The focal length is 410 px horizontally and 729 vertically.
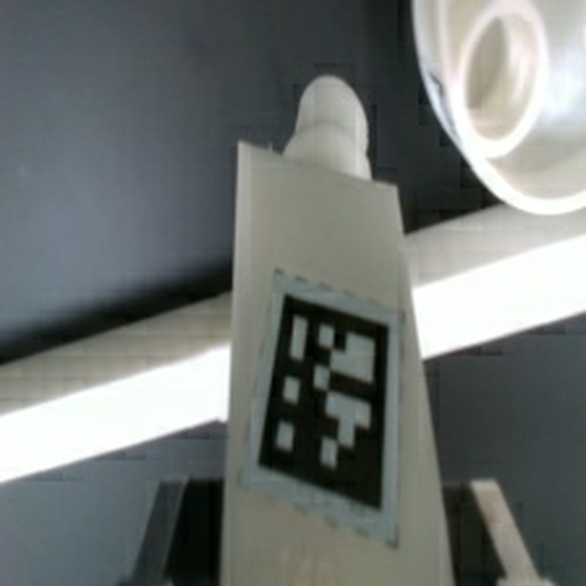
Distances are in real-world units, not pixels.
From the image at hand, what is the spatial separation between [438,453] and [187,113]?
16.5 centimetres

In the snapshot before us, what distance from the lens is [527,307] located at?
0.17 m

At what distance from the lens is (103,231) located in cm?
19.6

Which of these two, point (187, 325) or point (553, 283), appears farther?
point (187, 325)

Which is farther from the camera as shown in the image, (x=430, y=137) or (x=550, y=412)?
(x=550, y=412)

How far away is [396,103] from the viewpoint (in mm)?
181

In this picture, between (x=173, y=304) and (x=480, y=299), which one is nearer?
(x=480, y=299)

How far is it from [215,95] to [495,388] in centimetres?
16.5

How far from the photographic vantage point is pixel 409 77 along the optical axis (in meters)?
0.18

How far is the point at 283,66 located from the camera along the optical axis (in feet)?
0.58

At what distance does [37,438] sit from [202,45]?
0.415ft

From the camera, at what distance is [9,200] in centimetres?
19.3

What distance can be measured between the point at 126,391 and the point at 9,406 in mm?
59

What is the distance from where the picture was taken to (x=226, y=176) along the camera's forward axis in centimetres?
19.0

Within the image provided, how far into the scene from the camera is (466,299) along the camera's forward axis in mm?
170

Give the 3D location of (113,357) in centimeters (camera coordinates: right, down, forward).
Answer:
(-8.6, 1.8, 19.5)

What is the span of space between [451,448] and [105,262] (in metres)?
0.19

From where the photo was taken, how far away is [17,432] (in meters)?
0.19

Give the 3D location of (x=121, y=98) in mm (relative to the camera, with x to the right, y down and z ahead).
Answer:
(-77, -47, 181)

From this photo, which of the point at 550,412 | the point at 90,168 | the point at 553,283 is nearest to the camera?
the point at 553,283

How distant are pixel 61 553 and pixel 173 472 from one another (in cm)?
8.0

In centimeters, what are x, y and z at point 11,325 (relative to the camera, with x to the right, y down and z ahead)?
(-14.4, 1.1, 20.9)

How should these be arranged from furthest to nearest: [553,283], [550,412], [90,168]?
[550,412] → [90,168] → [553,283]
